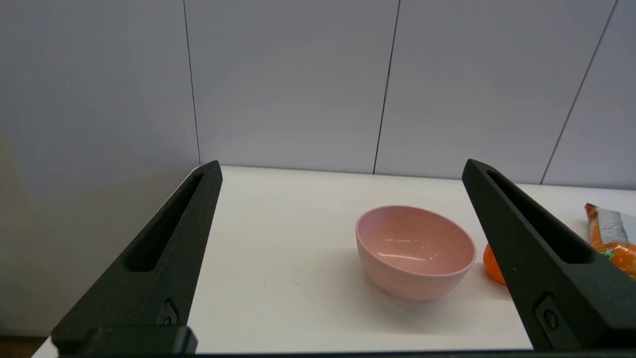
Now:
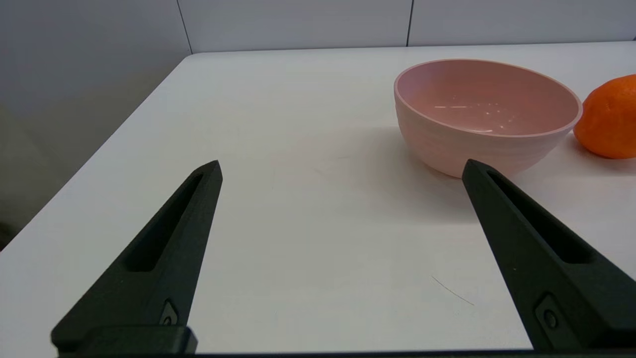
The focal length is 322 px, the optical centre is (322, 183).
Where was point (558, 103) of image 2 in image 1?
[463, 248]
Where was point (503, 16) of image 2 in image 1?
[444, 160]
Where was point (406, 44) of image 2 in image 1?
[373, 171]
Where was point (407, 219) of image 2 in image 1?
[359, 328]
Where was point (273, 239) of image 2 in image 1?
[261, 340]
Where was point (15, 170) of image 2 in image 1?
[6, 249]
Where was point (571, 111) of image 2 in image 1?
[471, 254]
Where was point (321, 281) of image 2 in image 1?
out of view
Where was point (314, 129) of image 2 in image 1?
[296, 247]
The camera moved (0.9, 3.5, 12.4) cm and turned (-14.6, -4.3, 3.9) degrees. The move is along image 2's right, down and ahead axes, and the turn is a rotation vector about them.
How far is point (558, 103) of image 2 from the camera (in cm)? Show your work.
Match in image 1: (463, 248)
Lens distortion: small
Without the rotation = (463, 248) rotated by (14.6, 4.3, -3.9) degrees = (492, 155)
Disparity in x = 492 − 558 = -66 px
Pixels from centre = 492 − 322 = 170 px
Depth = (focal length × move right − pixels from centre × move ahead) / disparity = (322 × 0.9 − 170 × 12.4) / (-66) = (289.8 − 2108) / (-66) = -1818.2 / (-66) = 27.5 cm
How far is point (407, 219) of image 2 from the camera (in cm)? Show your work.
Match in image 1: (359, 328)
Lens distortion: small
Without the rotation = (359, 328) rotated by (14.6, 4.3, -3.9) degrees = (387, 235)
Disparity in x = 387 − 407 = -20 px
Pixels from centre = 387 − 322 = 65 px
Depth = (focal length × move right − pixels from centre × move ahead) / disparity = (322 × 0.9 − 65 × 12.4) / (-20) = (289.8 − 806) / (-20) = -516.2 / (-20) = 25.8 cm
